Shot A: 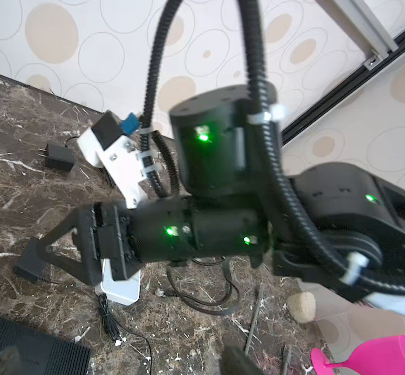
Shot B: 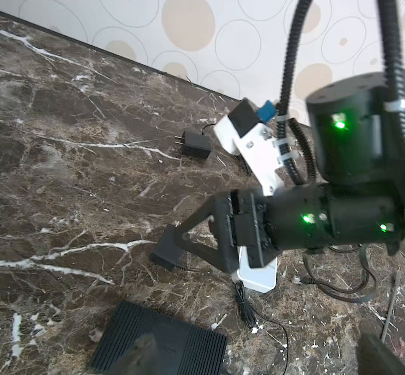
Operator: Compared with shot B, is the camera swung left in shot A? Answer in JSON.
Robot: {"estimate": "no"}
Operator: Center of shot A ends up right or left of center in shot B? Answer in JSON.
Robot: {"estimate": "right"}
